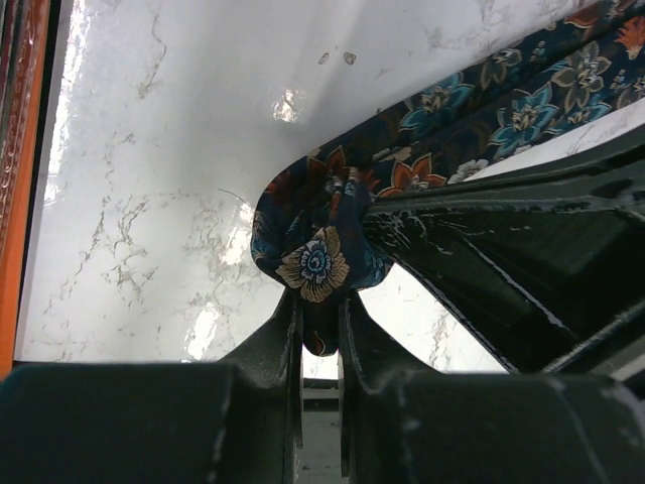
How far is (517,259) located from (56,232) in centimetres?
17.5

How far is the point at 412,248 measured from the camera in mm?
139

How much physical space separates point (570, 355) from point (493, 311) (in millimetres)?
25

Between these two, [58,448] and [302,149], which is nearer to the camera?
[58,448]

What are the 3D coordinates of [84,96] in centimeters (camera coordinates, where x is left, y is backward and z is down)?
(8.8, -14.1, -5.3)

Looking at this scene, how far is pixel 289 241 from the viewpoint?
0.138 meters

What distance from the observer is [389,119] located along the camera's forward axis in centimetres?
18.0

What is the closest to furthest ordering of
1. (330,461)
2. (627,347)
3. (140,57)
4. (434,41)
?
(627,347)
(140,57)
(434,41)
(330,461)

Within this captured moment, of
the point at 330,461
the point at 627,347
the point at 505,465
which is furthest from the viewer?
the point at 330,461

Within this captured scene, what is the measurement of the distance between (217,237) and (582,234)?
14.7 centimetres

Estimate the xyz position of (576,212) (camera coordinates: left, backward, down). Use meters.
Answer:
(-0.066, -0.104, -0.008)

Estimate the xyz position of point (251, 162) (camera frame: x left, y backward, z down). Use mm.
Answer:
(34, -175, -36)

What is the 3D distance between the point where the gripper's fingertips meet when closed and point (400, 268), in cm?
10.3

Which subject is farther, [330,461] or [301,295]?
[330,461]

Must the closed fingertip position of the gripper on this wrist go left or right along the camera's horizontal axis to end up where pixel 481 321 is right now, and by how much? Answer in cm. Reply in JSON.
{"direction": "right", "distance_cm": 5.3}

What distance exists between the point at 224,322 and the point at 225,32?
0.463 feet

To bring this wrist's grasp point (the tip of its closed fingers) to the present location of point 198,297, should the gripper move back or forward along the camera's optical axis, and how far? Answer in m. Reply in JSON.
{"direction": "forward", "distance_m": 0.052}

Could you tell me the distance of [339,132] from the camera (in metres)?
0.182

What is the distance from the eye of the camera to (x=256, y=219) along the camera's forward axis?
142 millimetres

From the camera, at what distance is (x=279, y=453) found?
0.210 feet

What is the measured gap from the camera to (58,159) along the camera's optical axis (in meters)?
0.149

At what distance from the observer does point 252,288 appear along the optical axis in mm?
211

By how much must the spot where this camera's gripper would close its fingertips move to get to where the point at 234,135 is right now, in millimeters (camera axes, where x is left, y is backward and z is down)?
(38, -18, -64)

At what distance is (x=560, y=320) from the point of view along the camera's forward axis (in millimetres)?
115

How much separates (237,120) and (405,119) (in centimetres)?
7.6

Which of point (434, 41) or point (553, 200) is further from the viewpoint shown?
point (434, 41)
